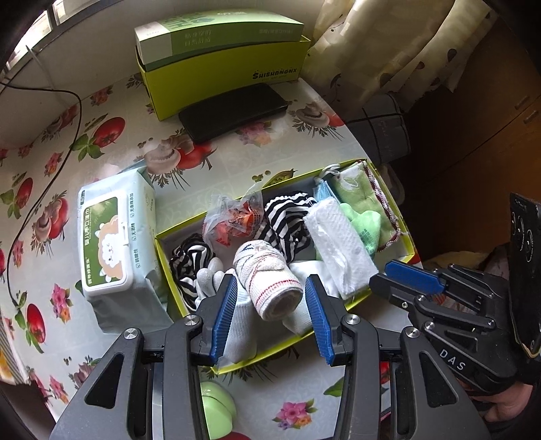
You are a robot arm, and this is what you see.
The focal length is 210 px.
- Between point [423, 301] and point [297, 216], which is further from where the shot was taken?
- point [297, 216]
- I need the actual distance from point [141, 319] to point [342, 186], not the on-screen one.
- 0.273 m
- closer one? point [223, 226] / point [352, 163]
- point [223, 226]
